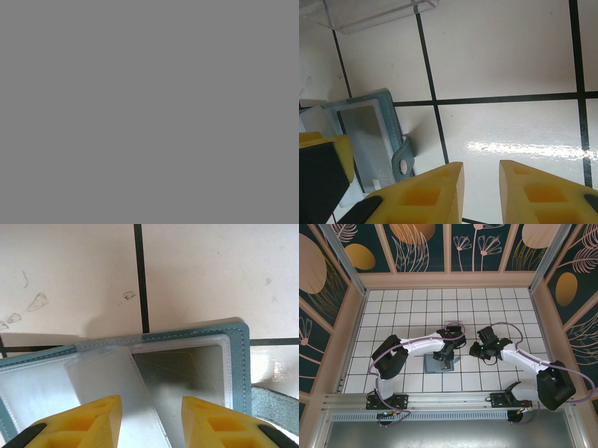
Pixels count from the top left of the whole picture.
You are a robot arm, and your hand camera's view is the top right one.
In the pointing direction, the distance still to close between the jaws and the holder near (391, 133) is 8.3 centimetres.
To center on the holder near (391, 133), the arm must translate left.
